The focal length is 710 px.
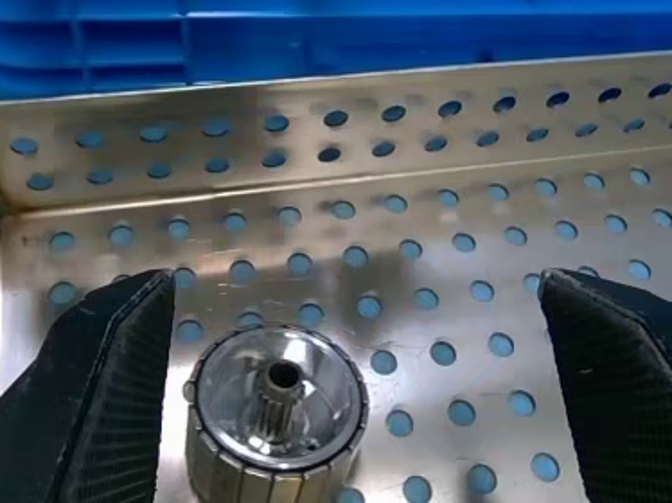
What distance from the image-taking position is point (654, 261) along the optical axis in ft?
0.65

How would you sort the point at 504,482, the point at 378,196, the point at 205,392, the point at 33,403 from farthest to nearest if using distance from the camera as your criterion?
1. the point at 378,196
2. the point at 504,482
3. the point at 205,392
4. the point at 33,403

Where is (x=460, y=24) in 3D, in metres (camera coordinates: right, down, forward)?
(0.032, -0.058, 0.181)

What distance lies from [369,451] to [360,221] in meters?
0.06

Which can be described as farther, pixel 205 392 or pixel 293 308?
pixel 293 308

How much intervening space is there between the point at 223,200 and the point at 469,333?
72mm

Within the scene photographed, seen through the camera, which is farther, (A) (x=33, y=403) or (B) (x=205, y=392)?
(B) (x=205, y=392)

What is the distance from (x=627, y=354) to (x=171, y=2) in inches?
5.10

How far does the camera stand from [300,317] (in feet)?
0.57

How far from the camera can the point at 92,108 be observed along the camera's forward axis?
0.15m

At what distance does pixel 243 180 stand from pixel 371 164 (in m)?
0.04

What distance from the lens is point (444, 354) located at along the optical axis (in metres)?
0.17

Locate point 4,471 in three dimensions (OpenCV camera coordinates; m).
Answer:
(-0.029, 0.019, 0.060)

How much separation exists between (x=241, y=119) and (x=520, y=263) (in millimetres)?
83

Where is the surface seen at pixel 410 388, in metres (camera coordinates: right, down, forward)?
(0.017, 0.032, 0.168)

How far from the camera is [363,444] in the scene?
0.16 metres

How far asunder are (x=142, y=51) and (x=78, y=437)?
0.430 feet

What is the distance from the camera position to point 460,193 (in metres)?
0.20

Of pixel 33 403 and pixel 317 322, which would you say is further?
pixel 317 322

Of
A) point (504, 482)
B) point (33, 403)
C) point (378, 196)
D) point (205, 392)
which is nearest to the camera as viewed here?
point (33, 403)

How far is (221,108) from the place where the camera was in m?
0.16

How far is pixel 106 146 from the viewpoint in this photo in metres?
0.16

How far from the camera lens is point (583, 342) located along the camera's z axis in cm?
9.4
